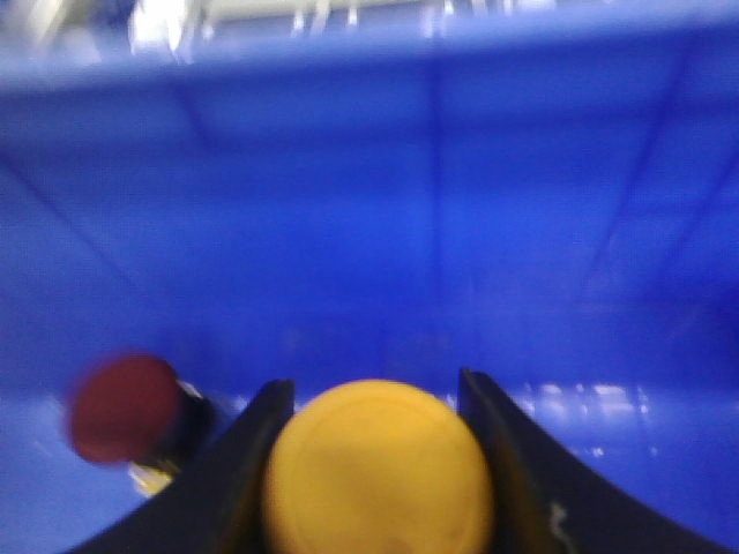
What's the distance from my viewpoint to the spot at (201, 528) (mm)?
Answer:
67 mm
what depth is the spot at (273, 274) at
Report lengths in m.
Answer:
0.237 m
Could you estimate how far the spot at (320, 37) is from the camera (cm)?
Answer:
14.3 cm
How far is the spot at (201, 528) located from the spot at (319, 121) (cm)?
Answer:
12.2 cm
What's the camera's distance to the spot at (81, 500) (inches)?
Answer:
9.3 in
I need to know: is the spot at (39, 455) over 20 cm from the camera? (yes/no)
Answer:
yes
